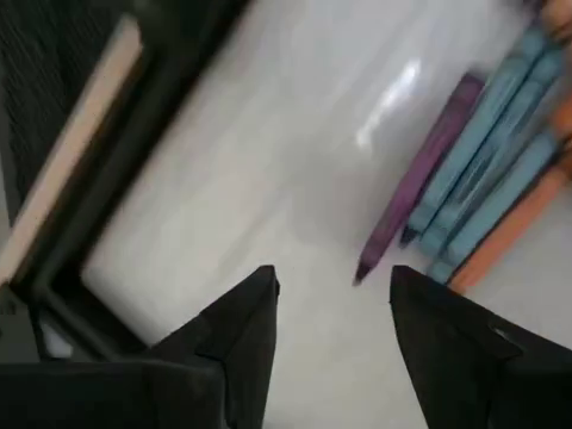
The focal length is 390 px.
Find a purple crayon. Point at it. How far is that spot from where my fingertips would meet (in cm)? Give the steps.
Where the fingertips would meet: pixel (333, 285), depth ≈ 11.0 cm
Purple crayon: pixel (457, 111), depth ≈ 14.1 cm
Forward = object depth - fingertip depth = 14.1 - 11.0 = 3.1 cm
Right of the fingertips ≈ 4.8 cm
Down from the fingertips ≈ -5.8 cm
Straight-line distance = √(forward² + right² + down²) = √(3.1² + 4.8² + (-5.8)²) = 8.1 cm
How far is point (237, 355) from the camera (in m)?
0.07
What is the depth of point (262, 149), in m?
0.17
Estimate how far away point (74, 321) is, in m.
0.19
